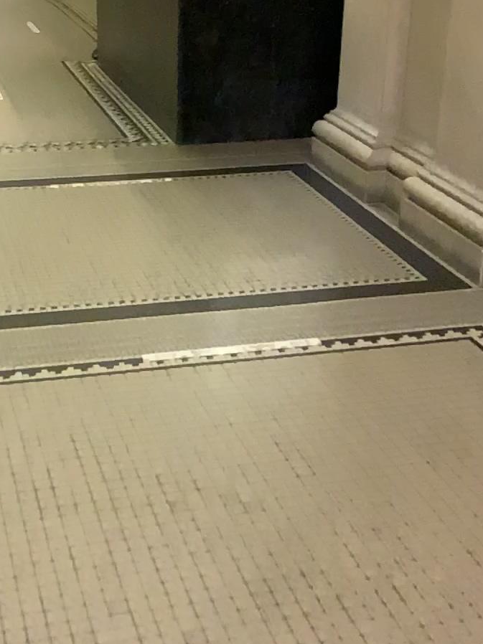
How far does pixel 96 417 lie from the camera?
318cm

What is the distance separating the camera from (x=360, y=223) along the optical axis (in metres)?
4.87

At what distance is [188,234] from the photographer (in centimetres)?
465

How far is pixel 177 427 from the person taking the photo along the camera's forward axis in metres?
3.14

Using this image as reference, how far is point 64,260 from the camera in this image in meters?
4.30

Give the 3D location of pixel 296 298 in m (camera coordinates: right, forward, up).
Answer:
(0.19, 4.03, 0.08)

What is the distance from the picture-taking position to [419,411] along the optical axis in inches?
131

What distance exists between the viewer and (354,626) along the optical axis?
7.78 feet

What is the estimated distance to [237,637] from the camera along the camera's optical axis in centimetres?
232

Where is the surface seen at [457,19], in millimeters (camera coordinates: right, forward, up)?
(853, 4604, 1202)

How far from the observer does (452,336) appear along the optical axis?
12.5 feet
